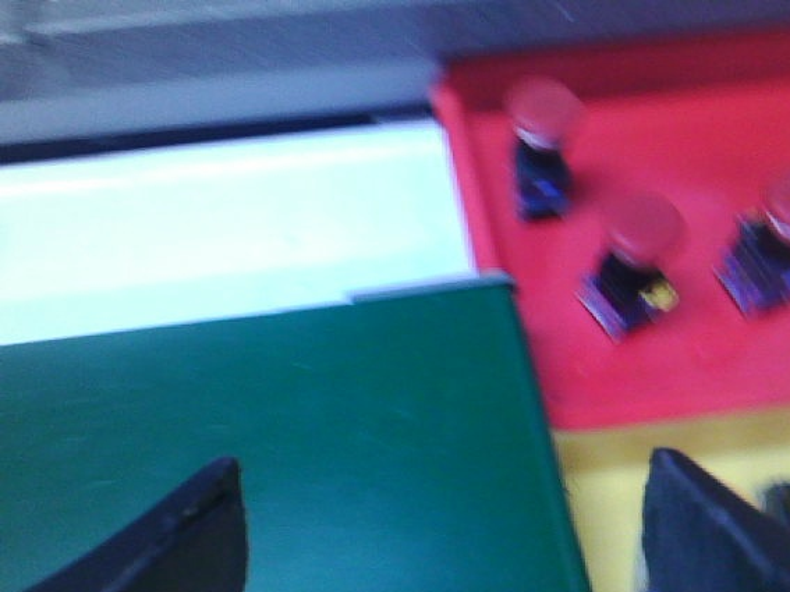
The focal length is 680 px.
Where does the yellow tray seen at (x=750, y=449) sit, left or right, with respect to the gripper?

Right.

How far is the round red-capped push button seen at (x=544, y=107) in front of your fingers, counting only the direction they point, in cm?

Approx. 27.8 cm.

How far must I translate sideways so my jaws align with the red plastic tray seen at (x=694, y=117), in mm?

Right by 164 mm.

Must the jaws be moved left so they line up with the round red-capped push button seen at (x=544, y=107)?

No.

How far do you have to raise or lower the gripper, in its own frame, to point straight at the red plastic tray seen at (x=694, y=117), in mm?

Up by 35 mm.

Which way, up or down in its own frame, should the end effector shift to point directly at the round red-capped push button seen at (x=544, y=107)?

Up.

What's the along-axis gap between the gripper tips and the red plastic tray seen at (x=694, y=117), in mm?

Approx. 386 mm.

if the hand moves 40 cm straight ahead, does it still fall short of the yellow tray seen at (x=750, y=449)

No.

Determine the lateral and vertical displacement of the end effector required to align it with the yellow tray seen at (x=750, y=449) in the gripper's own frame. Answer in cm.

Right by 15.1 cm; down by 11.3 cm.

